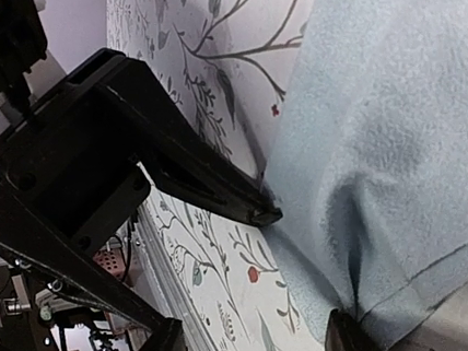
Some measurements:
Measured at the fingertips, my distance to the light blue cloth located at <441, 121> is 0.072m.
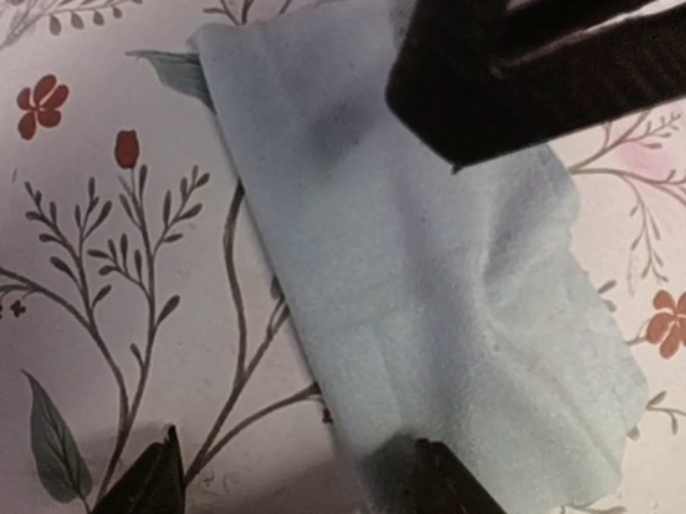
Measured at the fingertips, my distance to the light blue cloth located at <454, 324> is 0.044m.
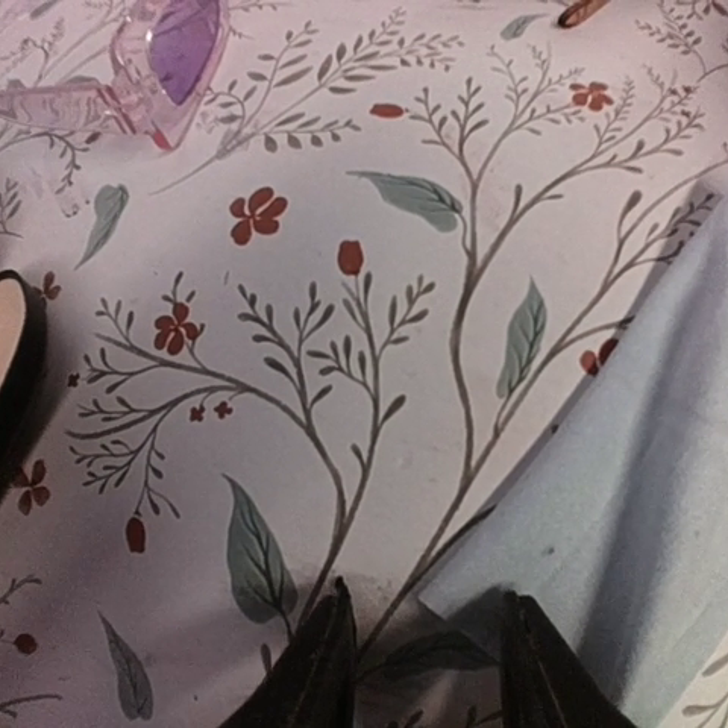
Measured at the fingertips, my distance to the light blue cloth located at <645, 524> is 0.050m.
